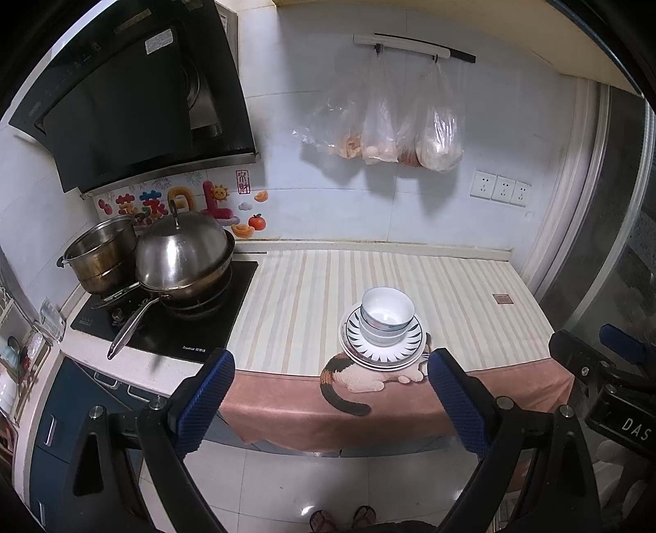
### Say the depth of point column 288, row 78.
Estimated at 20 in.

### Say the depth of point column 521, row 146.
Estimated at 22 in.

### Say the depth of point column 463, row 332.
Estimated at 23 in.

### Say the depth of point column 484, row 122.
Estimated at 21 in.

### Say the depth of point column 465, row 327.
Estimated at 24 in.

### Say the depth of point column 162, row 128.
Estimated at 15 in.

